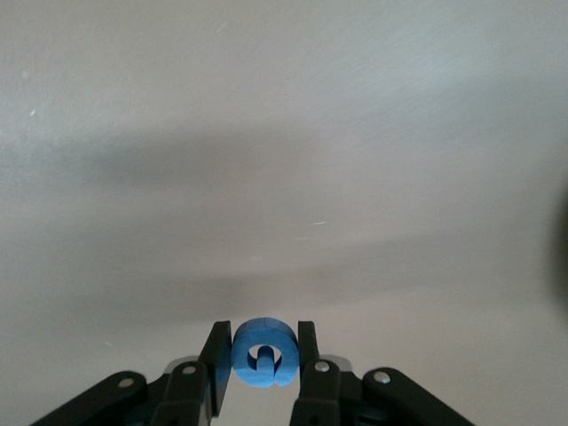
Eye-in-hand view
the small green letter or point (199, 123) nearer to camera no small green letter visible
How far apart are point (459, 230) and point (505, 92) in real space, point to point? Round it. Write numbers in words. nine centimetres
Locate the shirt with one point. no shirt visible
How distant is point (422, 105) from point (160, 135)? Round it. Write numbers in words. fifteen centimetres
